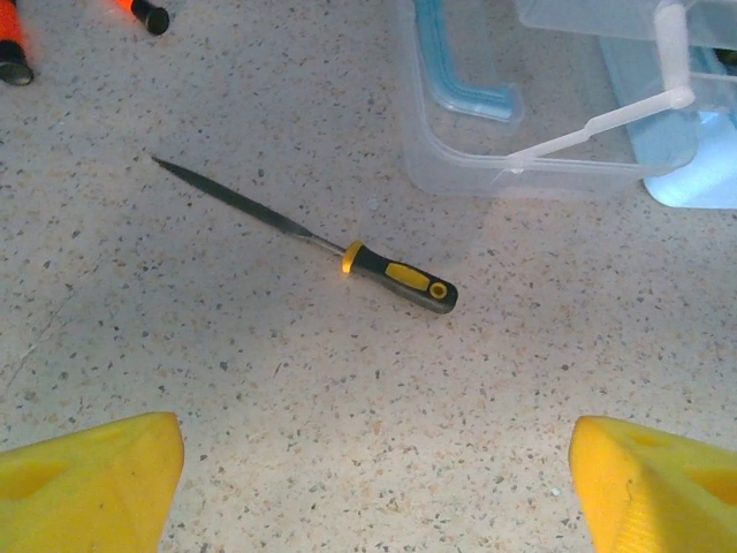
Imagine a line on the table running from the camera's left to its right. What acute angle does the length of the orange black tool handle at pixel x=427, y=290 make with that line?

25 deg.

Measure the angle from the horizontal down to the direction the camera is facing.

67 deg.

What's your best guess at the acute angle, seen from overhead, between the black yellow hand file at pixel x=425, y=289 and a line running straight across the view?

25 deg.

